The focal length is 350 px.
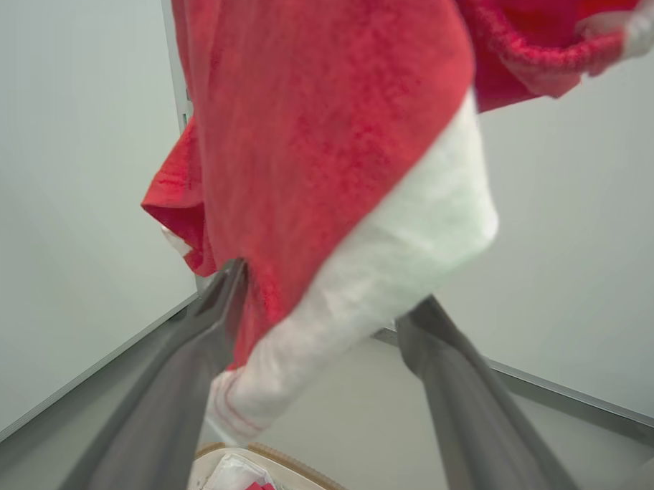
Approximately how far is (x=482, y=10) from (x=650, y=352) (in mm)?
701

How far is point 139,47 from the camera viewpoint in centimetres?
51.5

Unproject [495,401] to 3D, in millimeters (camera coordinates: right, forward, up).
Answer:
(31, 67, -29)

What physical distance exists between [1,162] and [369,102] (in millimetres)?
523

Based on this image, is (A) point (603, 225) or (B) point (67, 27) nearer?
(B) point (67, 27)

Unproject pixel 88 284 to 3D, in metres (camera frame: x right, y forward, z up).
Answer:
(-0.390, 0.550, -0.065)

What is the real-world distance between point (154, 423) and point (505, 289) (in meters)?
0.652

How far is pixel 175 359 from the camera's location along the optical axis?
0.073 metres

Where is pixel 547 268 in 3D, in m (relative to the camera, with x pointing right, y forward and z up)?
(0.348, 0.573, -0.038)

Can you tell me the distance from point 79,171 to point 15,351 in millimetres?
277

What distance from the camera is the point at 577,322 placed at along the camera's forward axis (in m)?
0.586

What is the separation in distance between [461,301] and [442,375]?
635mm

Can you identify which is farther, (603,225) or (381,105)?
(603,225)

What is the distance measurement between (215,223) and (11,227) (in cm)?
46.9

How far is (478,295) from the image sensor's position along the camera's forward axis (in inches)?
25.35

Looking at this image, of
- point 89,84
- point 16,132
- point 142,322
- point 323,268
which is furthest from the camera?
point 142,322

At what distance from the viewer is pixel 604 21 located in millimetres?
82

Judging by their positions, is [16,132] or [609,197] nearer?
[16,132]

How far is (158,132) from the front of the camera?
0.590 m

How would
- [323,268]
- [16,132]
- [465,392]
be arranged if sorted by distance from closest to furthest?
[465,392] < [323,268] < [16,132]

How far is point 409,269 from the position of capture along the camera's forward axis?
0.275 ft

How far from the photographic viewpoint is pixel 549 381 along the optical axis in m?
0.651

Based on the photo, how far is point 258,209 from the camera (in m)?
0.115
